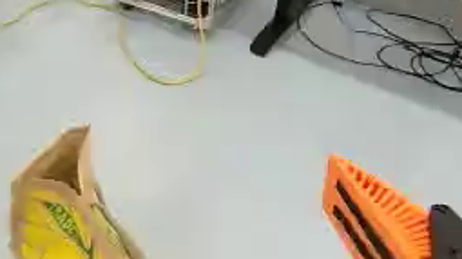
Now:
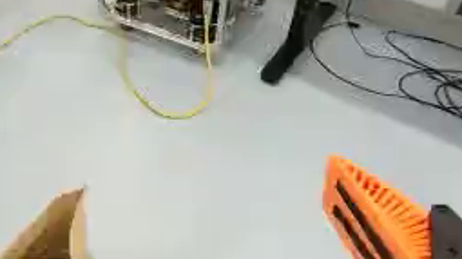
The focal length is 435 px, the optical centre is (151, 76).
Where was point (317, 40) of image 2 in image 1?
[304, 17]
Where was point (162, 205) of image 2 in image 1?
[158, 157]
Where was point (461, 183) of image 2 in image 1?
[434, 143]
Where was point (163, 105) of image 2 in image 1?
[160, 74]
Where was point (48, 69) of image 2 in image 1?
[53, 43]
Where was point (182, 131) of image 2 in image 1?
[177, 95]
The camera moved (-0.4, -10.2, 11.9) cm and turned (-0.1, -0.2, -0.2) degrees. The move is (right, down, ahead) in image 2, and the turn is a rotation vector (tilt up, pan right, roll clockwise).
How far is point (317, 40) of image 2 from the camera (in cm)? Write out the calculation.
In image 1: (304, 17)
Lens distortion: small
With the camera's turn undone = (304, 17) rotated by (0.1, 0.2, 0.2) degrees = (306, 17)
Disparity in y = 17 - 40 = -23 px
Pixels from centre = 17 - 76 = -59 px
Depth = (focal length * move down - pixels from centre * move ahead) / disparity = (435 * (-10.2) - (-59) * 11.9) / (-23) = (-4437 - (-702.1)) / (-23) = -3734.9 / (-23) = 162.4 cm
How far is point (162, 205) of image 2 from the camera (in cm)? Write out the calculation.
In image 1: (158, 157)
Lens distortion: small
With the camera's turn undone = (158, 157) rotated by (0.1, 0.2, 0.2) degrees = (159, 156)
Disparity in y = 156 - 205 = -49 px
Pixels from centre = 156 - 76 = 80 px
Depth = (focal length * move down - pixels from centre * move ahead) / disparity = (435 * (-10.2) - 80 * 11.9) / (-49) = (-4437 - 952) / (-49) = -5389 / (-49) = 110.0 cm
